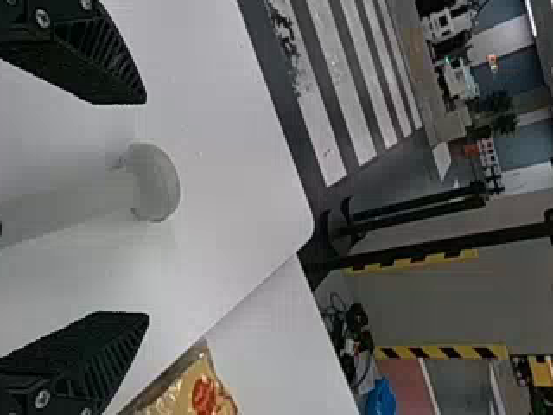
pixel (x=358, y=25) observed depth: 4.05 meters
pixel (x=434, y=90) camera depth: 6.75 meters
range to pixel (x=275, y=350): 0.56 meters
